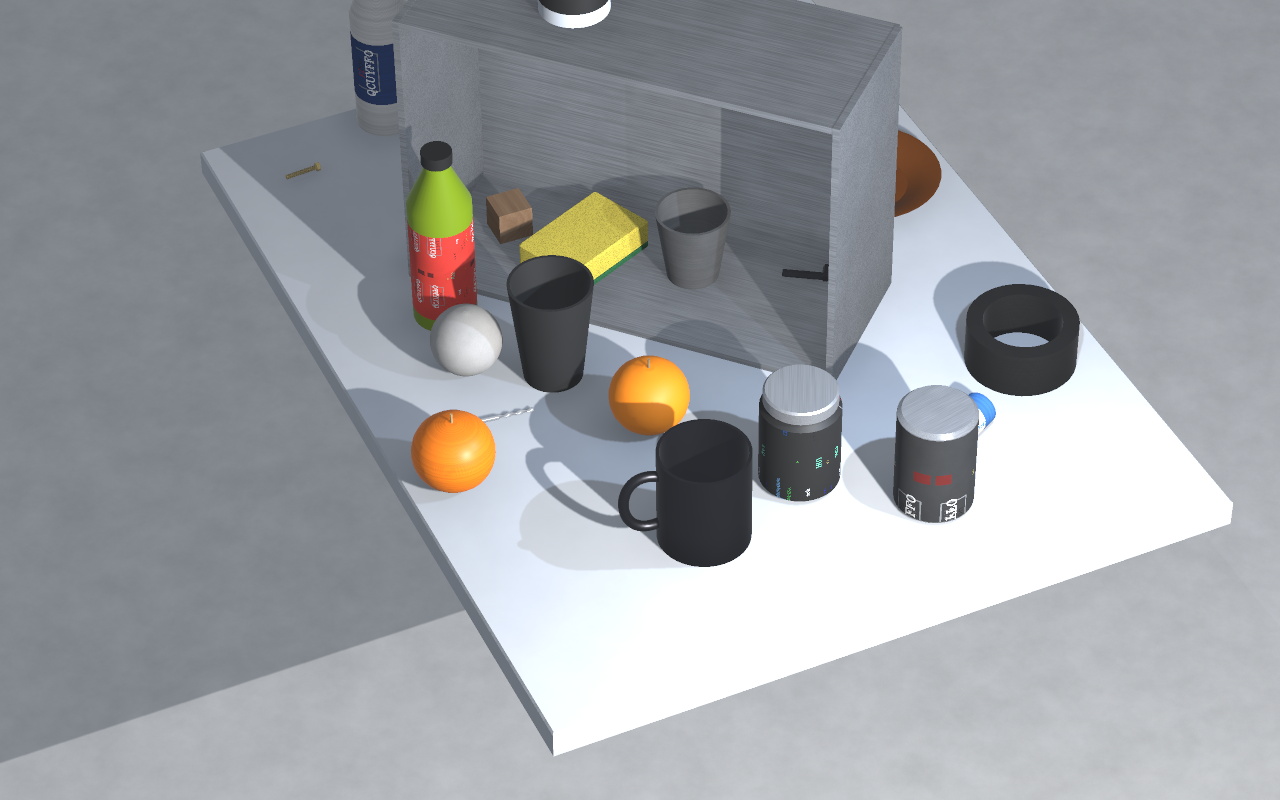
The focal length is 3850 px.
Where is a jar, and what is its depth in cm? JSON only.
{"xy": [800, 433], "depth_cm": 346.7}
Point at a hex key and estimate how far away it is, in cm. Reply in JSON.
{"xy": [808, 274], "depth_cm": 375.2}
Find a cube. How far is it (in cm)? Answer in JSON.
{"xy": [509, 216], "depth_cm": 378.1}
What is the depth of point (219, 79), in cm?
547.5
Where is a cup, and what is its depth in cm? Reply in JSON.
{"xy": [551, 319], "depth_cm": 357.1}
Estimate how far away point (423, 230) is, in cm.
363.1
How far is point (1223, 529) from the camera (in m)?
4.771
